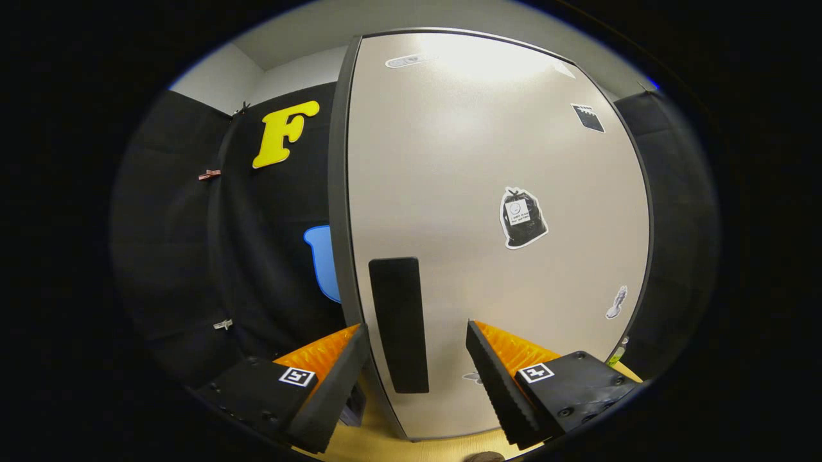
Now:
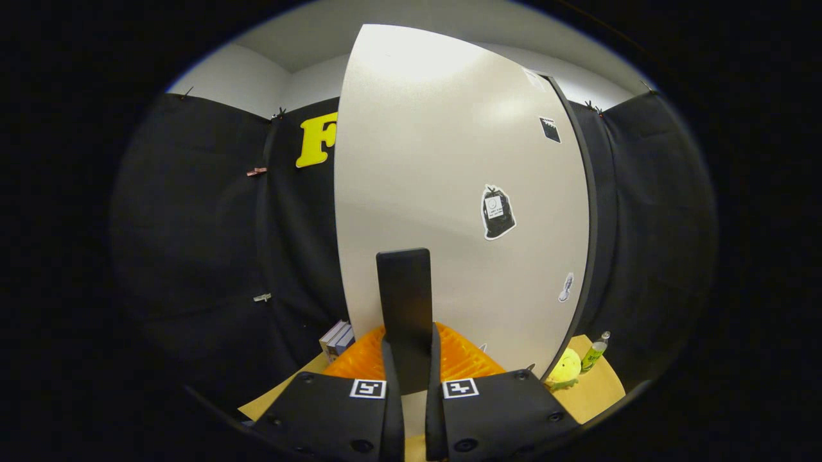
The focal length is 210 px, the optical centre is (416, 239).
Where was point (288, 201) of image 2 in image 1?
[242, 209]
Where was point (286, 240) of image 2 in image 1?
[242, 255]
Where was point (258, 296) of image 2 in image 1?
[218, 323]
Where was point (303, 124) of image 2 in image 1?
[265, 118]
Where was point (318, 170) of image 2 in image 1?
[277, 171]
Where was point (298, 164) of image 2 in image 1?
[255, 164]
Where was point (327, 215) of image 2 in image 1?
[285, 225]
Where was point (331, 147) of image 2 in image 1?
[296, 144]
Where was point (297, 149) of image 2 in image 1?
[255, 146]
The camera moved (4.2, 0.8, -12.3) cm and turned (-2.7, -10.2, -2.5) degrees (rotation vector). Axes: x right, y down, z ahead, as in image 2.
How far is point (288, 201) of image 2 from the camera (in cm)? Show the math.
Match in image 1: (242, 209)
Lens distortion: too large to triangulate
Depth by eye ~ 78.1 cm
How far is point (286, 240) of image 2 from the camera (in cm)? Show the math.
Match in image 1: (242, 255)
Lens distortion: too large to triangulate
Depth by eye ~ 80.4 cm
